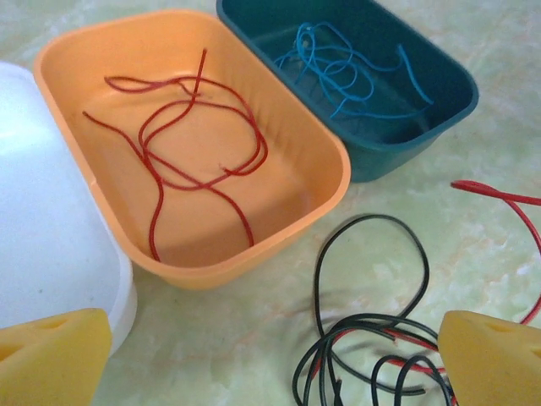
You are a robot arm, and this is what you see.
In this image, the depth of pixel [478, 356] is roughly 8 cm.
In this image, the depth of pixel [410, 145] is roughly 25 cm.
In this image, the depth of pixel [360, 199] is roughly 30 cm.
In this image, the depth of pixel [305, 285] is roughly 25 cm.
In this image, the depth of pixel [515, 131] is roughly 36 cm.
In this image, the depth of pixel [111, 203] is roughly 20 cm.
